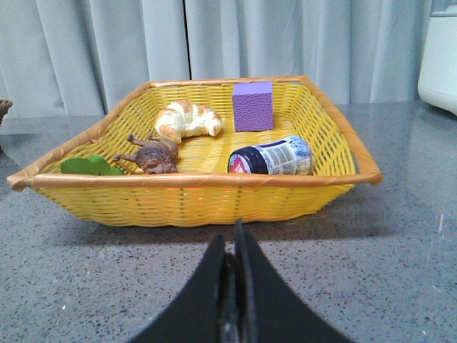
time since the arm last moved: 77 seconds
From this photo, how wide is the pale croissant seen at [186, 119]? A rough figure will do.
Around 2 in.
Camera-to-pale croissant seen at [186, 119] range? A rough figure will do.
Around 20 in.
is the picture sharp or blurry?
fairly sharp, a bit grainy
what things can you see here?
yellow basket, purple cube, can, croissant, brown toy animal, something green
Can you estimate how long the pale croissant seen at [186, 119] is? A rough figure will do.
Around 4 in.
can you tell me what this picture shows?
a yellow basket on a grey speckled surface holds a purple cube, a can and a few other small items, with a dark gripper at the bottom edge.
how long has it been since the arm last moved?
it's been 77 seconds since the arm last moved.
